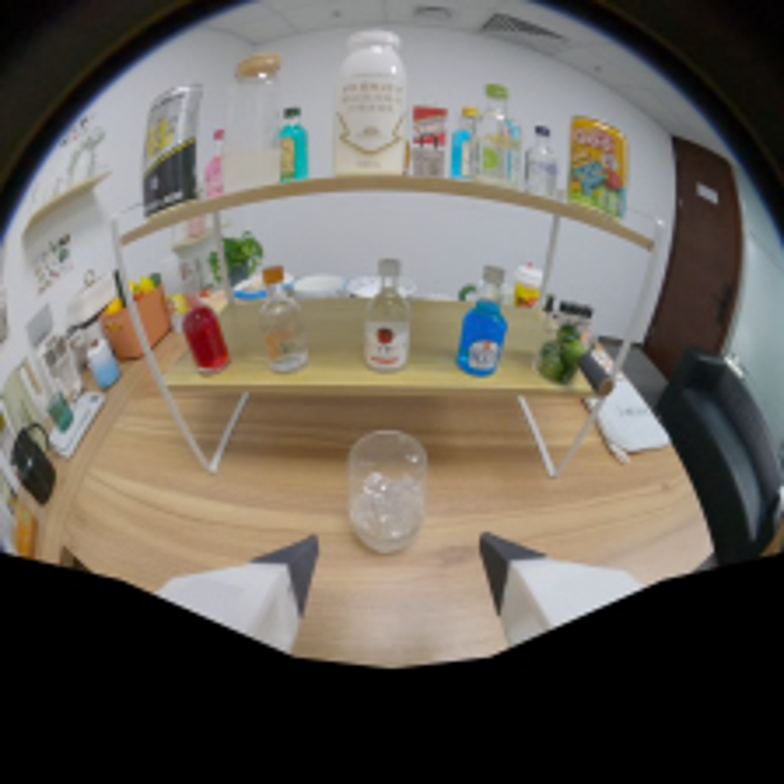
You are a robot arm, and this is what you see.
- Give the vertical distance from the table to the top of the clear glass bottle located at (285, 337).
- 0.250m.
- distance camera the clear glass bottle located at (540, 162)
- 0.221m.
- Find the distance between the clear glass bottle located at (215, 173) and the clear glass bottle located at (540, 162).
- 0.356m.
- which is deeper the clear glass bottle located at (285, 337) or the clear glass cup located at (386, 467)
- The clear glass cup.
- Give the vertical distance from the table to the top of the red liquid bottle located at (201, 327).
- 0.225m.
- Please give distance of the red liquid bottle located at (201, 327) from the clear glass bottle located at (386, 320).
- 0.173m.
